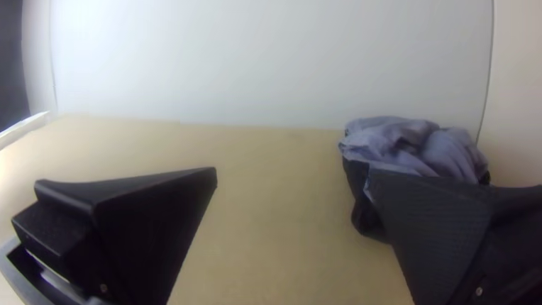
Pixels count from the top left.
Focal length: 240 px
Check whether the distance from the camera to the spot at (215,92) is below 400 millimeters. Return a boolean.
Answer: false
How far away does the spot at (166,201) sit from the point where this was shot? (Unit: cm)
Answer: 7.4 centimeters
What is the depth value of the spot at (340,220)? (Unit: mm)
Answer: 290 millimeters
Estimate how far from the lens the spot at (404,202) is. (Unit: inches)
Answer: 3.0 inches
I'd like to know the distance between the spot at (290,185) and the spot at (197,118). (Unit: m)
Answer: 0.472 meters
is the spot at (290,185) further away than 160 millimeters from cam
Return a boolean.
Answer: true
